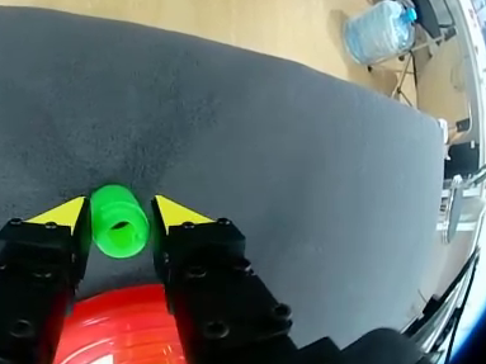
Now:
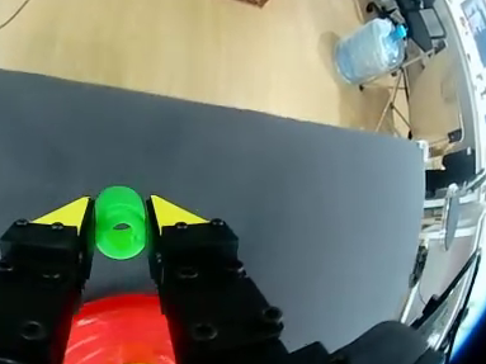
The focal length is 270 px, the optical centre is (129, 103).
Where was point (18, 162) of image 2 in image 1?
[7, 114]
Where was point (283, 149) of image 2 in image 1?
[321, 107]
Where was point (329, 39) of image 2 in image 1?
[338, 18]
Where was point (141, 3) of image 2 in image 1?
out of view
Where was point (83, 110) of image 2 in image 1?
[89, 49]
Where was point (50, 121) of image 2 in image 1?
[48, 61]
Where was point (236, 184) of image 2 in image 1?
[273, 145]
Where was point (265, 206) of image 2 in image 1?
[304, 172]
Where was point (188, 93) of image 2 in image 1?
hidden
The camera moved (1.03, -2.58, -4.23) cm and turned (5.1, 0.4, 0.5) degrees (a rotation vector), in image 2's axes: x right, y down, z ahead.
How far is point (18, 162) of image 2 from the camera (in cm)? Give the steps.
Same point in image 1: (7, 114)
Lens distortion: too large to triangulate
Depth by eye: about 19.8 cm
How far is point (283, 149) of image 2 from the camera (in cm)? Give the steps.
Same point in image 1: (321, 107)
Lens distortion: too large to triangulate
Depth by eye: about 22.4 cm
